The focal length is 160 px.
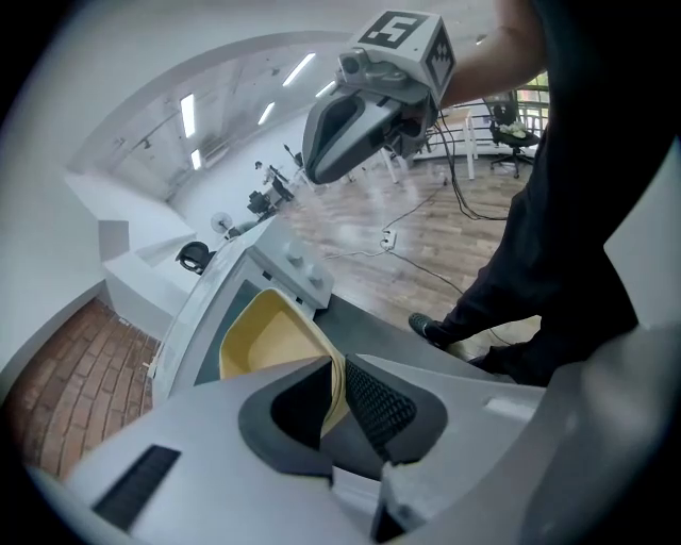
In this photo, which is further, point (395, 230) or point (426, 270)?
point (395, 230)

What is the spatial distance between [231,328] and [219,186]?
17.924 feet

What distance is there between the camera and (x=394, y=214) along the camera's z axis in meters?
1.82

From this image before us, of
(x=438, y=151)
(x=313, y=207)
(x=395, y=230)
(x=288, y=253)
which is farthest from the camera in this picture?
(x=313, y=207)

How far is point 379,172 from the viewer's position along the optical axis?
9.332ft

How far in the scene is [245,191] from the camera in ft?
13.81

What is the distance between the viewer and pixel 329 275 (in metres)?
0.44

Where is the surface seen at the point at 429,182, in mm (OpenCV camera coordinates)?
(1216, -1238, 1854)

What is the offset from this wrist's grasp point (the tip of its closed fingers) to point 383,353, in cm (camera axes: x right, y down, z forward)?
(7.7, 10.5, 18.0)

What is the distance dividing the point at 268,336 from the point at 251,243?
0.563 ft

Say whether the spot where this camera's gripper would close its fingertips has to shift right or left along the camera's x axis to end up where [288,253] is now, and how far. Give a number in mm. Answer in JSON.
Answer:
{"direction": "left", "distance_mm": 111}

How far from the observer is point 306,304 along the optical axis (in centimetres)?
39.9

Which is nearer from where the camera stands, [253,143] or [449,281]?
[449,281]

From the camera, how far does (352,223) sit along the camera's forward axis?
2.17 metres

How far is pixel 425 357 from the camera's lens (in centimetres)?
24.7

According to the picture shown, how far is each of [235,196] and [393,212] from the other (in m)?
4.71

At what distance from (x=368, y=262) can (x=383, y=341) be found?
1309mm

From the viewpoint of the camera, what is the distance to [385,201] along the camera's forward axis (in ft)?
6.85

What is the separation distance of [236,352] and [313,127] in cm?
28.1

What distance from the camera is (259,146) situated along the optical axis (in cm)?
378.1

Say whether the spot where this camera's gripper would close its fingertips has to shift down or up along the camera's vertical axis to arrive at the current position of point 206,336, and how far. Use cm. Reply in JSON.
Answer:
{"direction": "down", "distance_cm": 4.6}

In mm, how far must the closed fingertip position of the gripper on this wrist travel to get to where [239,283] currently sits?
244

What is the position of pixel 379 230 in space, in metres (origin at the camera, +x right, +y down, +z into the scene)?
(0.452, -0.493, 1.783)

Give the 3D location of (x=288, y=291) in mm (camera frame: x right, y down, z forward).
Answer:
(-117, 41, 357)

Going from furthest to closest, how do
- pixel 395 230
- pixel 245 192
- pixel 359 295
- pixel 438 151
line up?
pixel 245 192
pixel 438 151
pixel 395 230
pixel 359 295

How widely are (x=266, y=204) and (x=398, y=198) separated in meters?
4.18

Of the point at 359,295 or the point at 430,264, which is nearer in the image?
the point at 430,264
